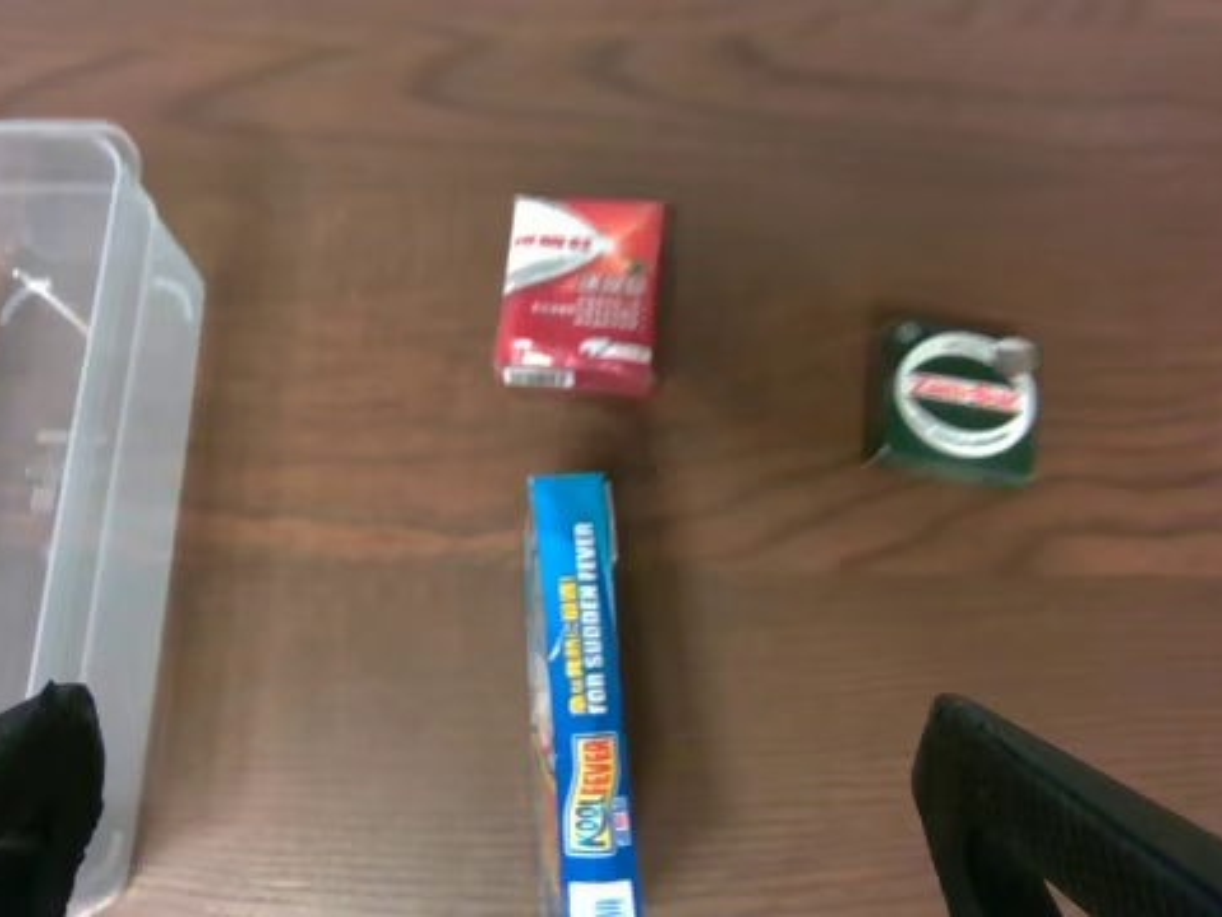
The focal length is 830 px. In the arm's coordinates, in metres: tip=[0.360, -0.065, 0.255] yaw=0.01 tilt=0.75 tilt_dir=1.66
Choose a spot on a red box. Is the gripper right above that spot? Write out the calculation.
Red box: at (584, 243)
Going straight down, the gripper lands at: (546, 740)
Error right in the image: about 0.016 m
Error up in the image: about 0.212 m
Image right, in the arm's axes = (cos(yaw), sin(yaw)) = (cos(0.01), sin(0.01)) = (1.000, 0.010)
Image up, in the arm's axes = (-sin(yaw), cos(yaw)) = (-0.010, 1.000)
Move = error right * image right + error up * image up = 0.016 * (1.000, 0.010) + 0.212 * (-0.010, 1.000) = (0.014, 0.212) m
Goal = tip + move = (0.360, -0.065) + (0.014, 0.212) = (0.374, 0.147) m
Distance to move = sqrt(0.014^2 + 0.212^2) = 0.212 m
Lined up (within 0.02 m)? 0.212 >= 0.02, so no
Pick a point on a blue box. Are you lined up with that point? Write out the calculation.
Blue box: at (574, 658)
Going straight down, the gripper lands at: (546, 740)
Error right in the image: about 0.008 m
Error up in the image: about 0.024 m
Image right, in the arm's axes = (cos(yaw), sin(yaw)) = (cos(0.01), sin(0.01)) = (1.000, 0.010)
Image up, in the arm's axes = (-sin(yaw), cos(yaw)) = (-0.010, 1.000)
Move = error right * image right + error up * image up = 0.008 * (1.000, 0.010) + 0.024 * (-0.010, 1.000) = (0.008, 0.024) m
Goal = tip + move = (0.360, -0.065) + (0.008, 0.024) = (0.368, -0.041) m
Distance to move = sqrt(0.008^2 + 0.024^2) = 0.025 m
Lined up (within 0.02 m)? 0.025 >= 0.02, so no
